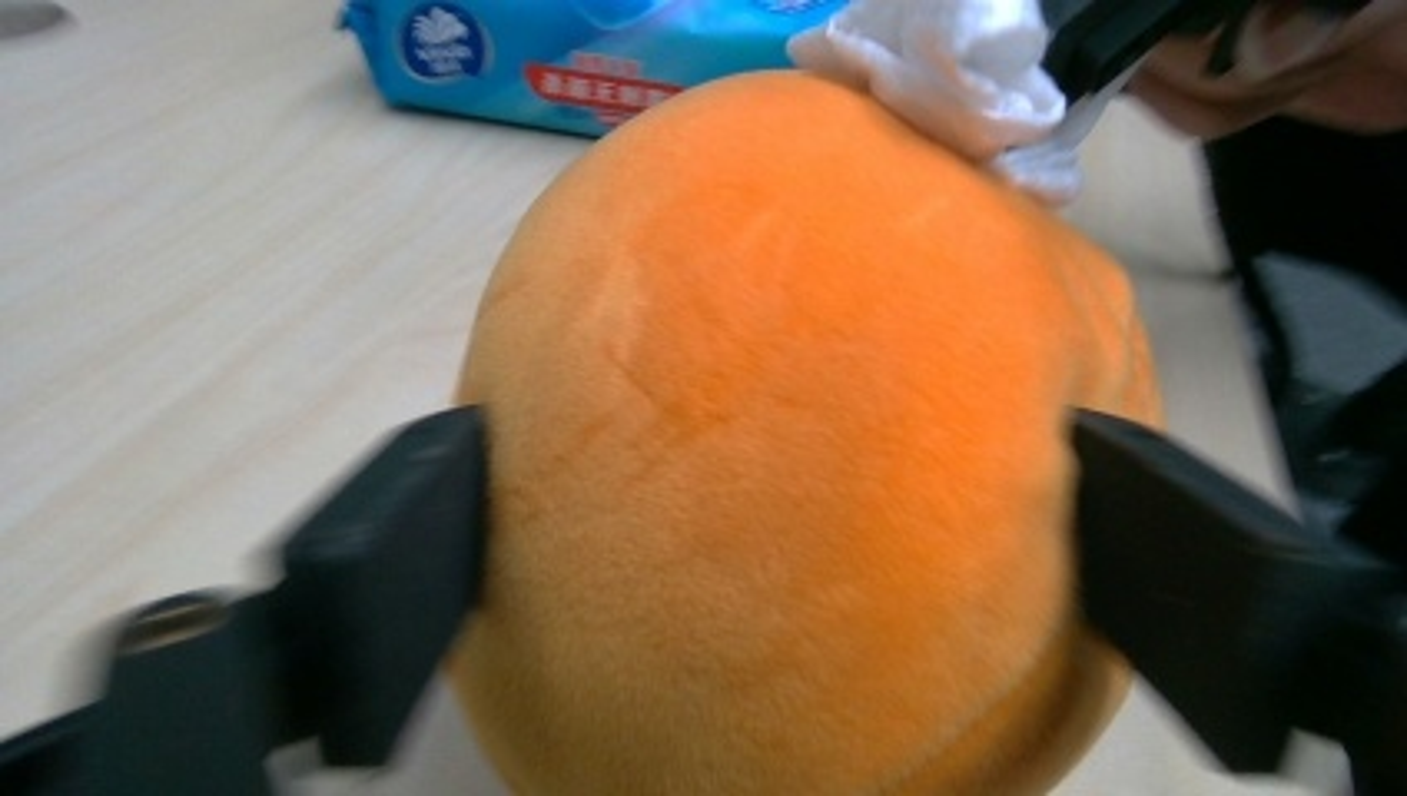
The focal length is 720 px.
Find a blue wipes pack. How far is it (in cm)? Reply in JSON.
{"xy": [559, 64], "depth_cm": 26.7}
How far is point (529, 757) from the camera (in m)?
0.080
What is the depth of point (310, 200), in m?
0.246
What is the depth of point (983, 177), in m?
0.108
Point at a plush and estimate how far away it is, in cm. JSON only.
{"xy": [804, 330], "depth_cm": 7.7}
